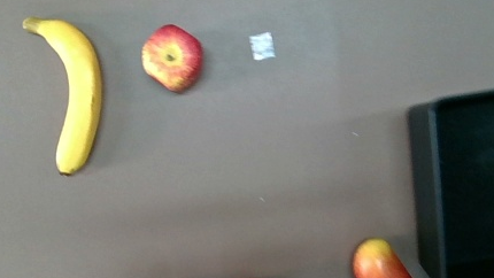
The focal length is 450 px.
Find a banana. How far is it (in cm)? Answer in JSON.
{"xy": [68, 41], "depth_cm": 51.9}
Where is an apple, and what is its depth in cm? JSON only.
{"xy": [170, 51], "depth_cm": 49.1}
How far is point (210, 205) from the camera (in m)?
0.587
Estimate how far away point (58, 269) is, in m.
0.603
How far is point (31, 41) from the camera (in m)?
0.544
